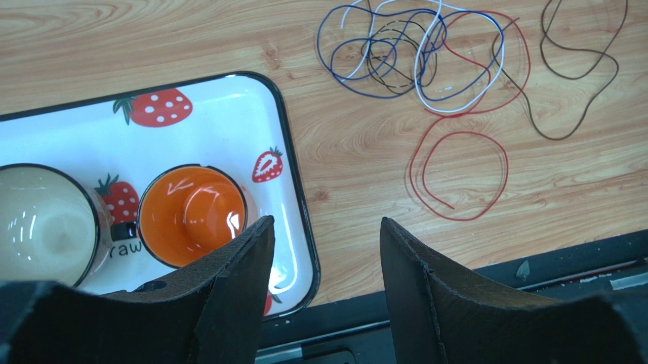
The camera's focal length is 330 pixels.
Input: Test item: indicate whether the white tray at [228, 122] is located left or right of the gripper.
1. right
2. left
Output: 2. left
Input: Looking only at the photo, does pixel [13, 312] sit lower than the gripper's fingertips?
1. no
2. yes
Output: 2. yes
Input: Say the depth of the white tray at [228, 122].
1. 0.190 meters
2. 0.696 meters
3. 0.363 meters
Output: 3. 0.363 meters
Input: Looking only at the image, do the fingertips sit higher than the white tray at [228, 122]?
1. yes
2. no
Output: 2. no
